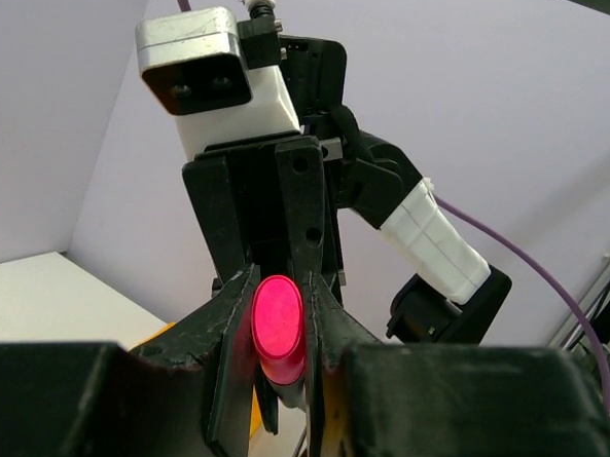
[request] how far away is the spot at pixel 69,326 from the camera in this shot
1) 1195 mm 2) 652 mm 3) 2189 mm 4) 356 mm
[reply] 2)
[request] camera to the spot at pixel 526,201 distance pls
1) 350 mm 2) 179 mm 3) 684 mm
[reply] 3)
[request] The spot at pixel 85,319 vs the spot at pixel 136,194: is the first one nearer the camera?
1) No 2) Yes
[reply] 2)
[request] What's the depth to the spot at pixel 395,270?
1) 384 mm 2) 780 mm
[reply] 2)
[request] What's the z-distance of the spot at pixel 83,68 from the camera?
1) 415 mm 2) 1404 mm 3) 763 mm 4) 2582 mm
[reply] 3)
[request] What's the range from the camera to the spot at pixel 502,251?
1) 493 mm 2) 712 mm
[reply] 2)
